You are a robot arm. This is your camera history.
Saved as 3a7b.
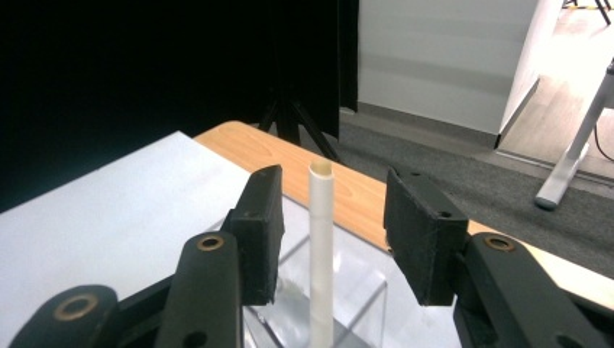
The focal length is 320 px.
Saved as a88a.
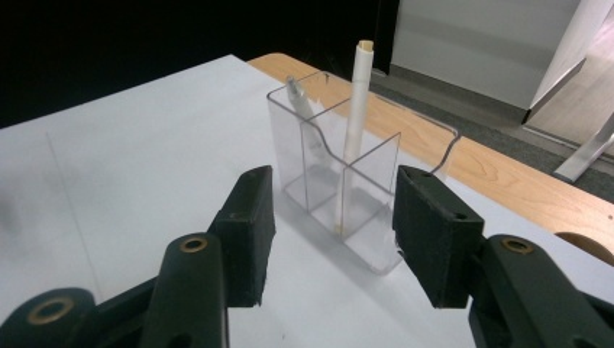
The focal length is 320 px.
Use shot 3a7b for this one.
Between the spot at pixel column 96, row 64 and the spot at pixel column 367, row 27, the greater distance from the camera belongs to the spot at pixel column 367, row 27.
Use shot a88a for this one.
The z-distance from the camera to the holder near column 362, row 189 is 0.2 m.
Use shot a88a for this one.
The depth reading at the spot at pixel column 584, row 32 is 1.4 m.
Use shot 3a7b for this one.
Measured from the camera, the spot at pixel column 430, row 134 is 1.6 m away.
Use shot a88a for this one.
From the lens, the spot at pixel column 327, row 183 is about 0.2 m away.
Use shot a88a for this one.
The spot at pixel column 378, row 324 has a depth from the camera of 0.2 m.
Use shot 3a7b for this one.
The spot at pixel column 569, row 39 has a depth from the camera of 2.5 m.
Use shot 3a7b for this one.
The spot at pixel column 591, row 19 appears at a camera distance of 2.8 m.
